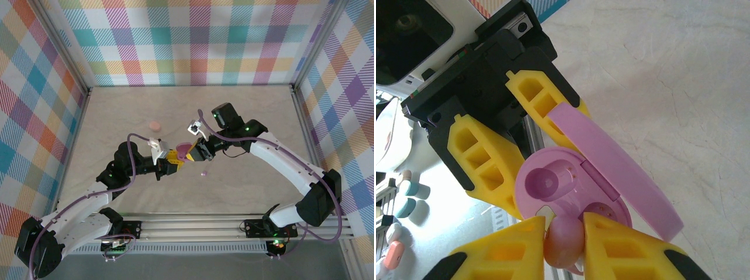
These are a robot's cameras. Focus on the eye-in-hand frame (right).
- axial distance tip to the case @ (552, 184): 2.1 centimetres
